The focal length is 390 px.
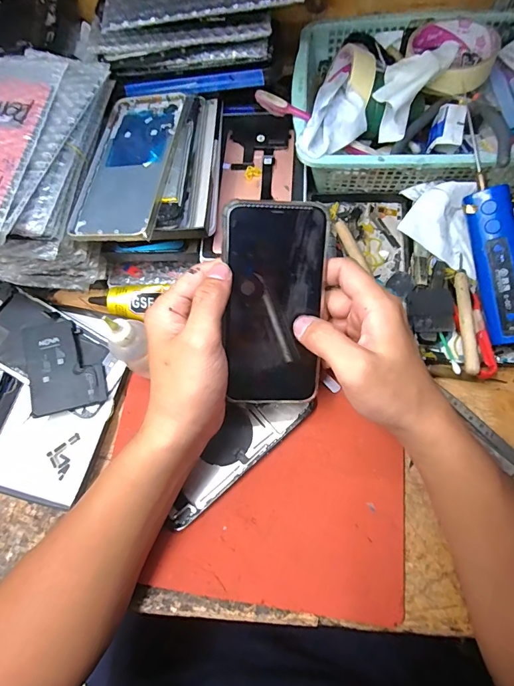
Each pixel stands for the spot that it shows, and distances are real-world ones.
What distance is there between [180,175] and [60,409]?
0.784 ft

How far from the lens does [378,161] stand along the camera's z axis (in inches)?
13.71

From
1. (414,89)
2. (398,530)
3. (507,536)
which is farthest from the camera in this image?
(414,89)

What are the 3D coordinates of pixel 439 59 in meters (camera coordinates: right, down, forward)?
(0.166, -0.258, 0.352)

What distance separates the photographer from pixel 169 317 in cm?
26.7

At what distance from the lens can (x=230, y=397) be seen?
0.989ft

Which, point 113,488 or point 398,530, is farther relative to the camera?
point 398,530

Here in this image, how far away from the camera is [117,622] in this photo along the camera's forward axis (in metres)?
0.288

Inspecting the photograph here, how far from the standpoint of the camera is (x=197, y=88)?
0.378m

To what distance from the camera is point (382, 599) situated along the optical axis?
0.954 ft

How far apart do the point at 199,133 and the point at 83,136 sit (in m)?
0.107

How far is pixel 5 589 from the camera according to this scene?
0.263m

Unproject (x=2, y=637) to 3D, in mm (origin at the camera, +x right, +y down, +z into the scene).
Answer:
(-165, 190, 249)

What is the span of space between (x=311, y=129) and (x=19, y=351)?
0.344m

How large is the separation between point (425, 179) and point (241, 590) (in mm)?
402

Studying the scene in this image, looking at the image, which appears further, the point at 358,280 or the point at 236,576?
the point at 236,576

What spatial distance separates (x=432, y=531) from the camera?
0.309m

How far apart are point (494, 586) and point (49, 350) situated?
40.2 cm

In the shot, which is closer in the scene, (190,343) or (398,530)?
(190,343)

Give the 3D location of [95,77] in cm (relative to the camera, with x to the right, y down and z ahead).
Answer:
(-13.8, -22.7, 32.9)

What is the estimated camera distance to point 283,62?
1.396 feet

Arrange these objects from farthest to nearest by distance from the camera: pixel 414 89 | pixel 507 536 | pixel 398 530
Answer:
pixel 414 89 > pixel 398 530 > pixel 507 536

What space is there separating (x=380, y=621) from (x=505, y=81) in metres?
0.507
